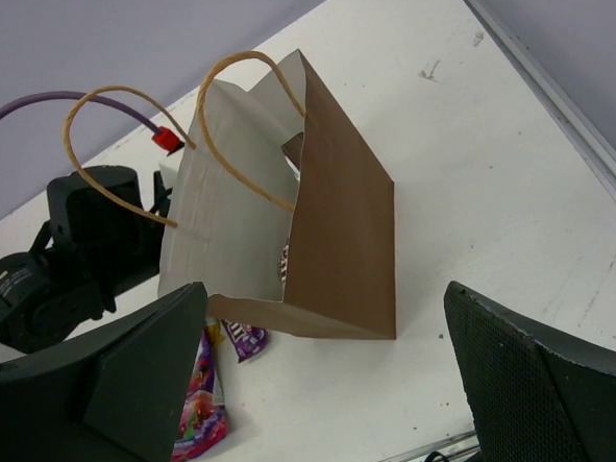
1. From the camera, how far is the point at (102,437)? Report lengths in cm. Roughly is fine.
8
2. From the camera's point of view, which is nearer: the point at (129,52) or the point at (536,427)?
point at (536,427)
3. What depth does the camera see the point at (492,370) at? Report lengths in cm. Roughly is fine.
10
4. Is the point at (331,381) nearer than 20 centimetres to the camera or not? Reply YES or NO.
NO.
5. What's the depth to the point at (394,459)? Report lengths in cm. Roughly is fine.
45
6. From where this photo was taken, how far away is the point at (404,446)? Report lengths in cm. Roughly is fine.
45
